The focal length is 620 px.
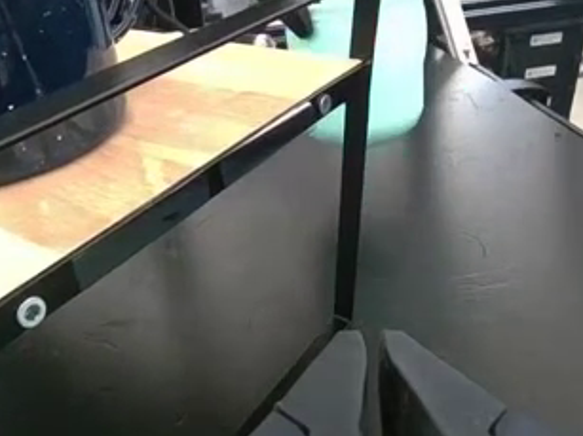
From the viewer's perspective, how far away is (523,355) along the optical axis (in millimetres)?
311

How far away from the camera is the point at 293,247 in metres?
0.417

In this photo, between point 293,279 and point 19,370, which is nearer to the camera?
point 19,370

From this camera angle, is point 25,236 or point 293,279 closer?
point 25,236

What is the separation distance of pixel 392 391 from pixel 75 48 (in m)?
0.144

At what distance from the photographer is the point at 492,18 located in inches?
32.71

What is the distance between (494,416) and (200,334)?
292 millimetres

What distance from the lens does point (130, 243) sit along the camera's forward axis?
16.5 centimetres

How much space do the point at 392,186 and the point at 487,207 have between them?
0.074m

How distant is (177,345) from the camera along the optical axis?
1.124 ft

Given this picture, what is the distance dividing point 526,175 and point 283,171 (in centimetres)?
19.2

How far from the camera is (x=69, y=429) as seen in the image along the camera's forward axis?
0.298 metres

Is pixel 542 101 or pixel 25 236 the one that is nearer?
pixel 25 236

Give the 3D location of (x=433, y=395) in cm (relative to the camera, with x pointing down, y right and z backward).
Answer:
(2.2, 1.8, -7.6)

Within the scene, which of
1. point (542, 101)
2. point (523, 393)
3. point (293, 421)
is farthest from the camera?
point (542, 101)

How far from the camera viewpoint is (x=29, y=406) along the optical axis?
0.313 meters

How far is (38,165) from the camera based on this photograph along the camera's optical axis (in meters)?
0.190

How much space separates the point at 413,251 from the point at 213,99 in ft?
0.683

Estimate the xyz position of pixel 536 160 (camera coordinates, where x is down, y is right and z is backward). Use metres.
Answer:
(-0.046, 0.196, -0.487)

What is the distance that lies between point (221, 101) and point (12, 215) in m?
0.091

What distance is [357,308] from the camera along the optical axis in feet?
1.166

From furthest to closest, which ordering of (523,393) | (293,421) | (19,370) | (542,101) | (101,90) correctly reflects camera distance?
(542,101), (19,370), (523,393), (101,90), (293,421)

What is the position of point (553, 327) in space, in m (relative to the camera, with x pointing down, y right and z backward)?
(0.060, 0.143, -0.326)
